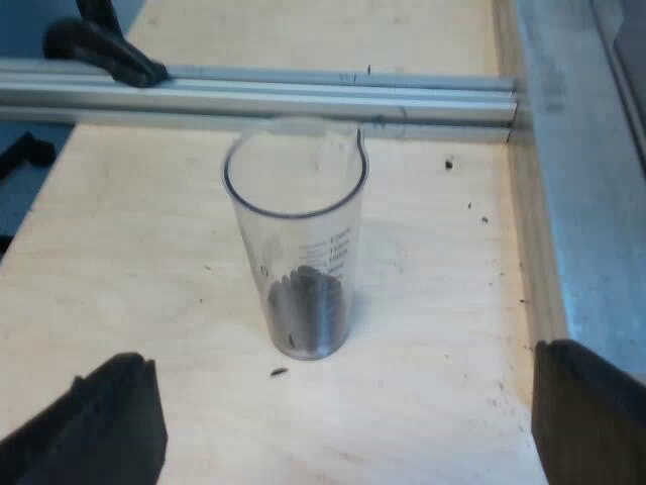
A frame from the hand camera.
**Question:** Farther one, the spot at pixel (x=32, y=246) or the spot at pixel (x=88, y=401)? Tell me briefly.
**Answer:** The spot at pixel (x=32, y=246) is the more distant one.

**Question:** Farther one, the wooden counter at (x=121, y=253) or the spot at pixel (x=546, y=286)? Tell me briefly.
**Answer:** The wooden counter at (x=121, y=253) is the more distant one.

**Question:** Farther one, the spot at pixel (x=586, y=212) or the spot at pixel (x=610, y=340)? Tell me briefly.
**Answer:** The spot at pixel (x=586, y=212) is the more distant one.

**Question:** Farther one, the spot at pixel (x=557, y=418) or the spot at pixel (x=160, y=285)? Tell me briefly.
**Answer:** The spot at pixel (x=160, y=285) is the more distant one.

**Question:** Measure the straight-line distance from the wooden counter at (x=121, y=253) to the spot at pixel (x=32, y=246). Tell me briefly.
**Answer:** Looks like 5.0 cm.

